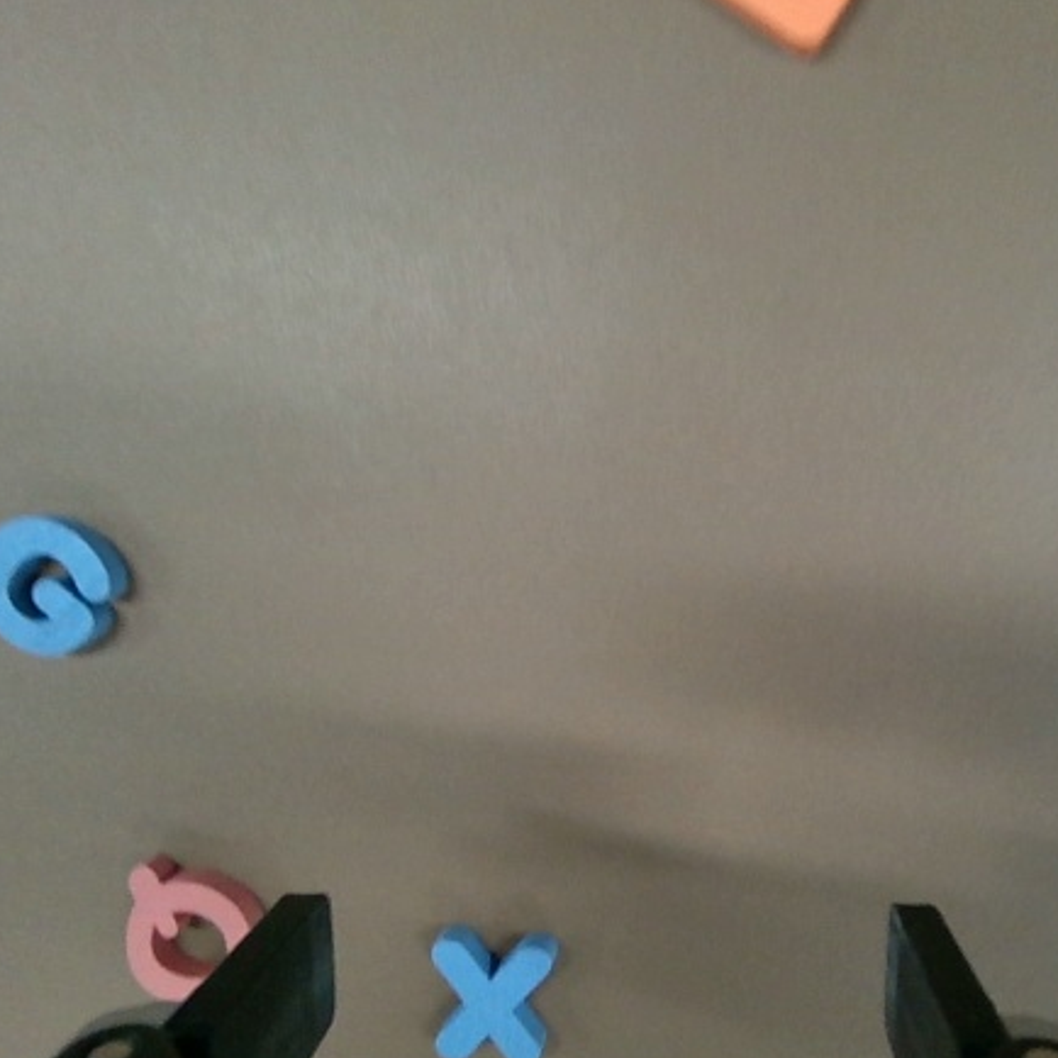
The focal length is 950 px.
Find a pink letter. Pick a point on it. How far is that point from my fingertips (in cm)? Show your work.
Where the fingertips would meet: at (611, 948), depth: about 16.4 cm
Pink letter: at (191, 922), depth: about 23.3 cm
Forward = object depth - fingertip depth = 23.3 - 16.4 = 6.9 cm
Right of the fingertips: about -10.9 cm
Down from the fingertips: about 2.0 cm
Distance = sqrt(forward^2 + right^2 + down^2) = sqrt(6.9^2 + (-10.9)^2 + 2.0^2) = 13.1 cm
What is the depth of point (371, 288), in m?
0.212
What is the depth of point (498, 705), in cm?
22.5
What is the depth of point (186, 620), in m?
0.224
